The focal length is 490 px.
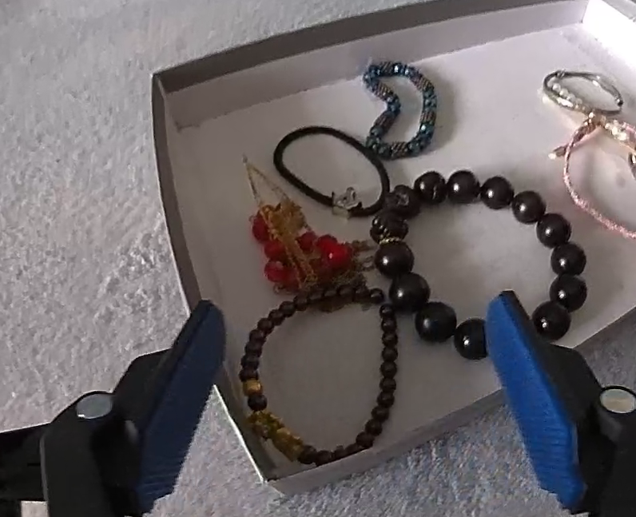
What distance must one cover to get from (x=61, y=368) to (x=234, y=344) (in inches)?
2.82

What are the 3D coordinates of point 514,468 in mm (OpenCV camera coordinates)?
(62, 71, 143)

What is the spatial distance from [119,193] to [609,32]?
317 mm

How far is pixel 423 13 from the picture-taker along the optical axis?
0.240m

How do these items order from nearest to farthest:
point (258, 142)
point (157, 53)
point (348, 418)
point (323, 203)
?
point (348, 418), point (323, 203), point (258, 142), point (157, 53)

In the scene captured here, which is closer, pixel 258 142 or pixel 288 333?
pixel 288 333

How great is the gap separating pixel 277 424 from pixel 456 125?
16.7 cm

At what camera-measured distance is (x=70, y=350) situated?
6.90 inches

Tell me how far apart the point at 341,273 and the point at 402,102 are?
0.356 feet

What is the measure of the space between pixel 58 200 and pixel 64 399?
0.336 feet

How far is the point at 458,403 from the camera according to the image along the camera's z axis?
15.6 centimetres

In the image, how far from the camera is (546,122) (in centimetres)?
22.8

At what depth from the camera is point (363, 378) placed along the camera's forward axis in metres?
0.164

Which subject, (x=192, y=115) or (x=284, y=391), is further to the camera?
(x=192, y=115)

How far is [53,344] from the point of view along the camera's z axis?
6.97 inches

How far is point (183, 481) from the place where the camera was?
149 millimetres

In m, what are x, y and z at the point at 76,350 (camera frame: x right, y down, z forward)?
(-0.095, 0.039, 0.176)

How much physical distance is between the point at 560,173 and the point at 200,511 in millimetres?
205

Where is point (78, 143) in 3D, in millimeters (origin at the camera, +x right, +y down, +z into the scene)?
(-132, -58, 241)

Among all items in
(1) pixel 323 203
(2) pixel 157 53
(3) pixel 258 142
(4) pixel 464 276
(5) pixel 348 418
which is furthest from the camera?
(2) pixel 157 53

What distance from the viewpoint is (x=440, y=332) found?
162 mm

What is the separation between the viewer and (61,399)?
0.538 feet

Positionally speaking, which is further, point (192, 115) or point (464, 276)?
point (192, 115)
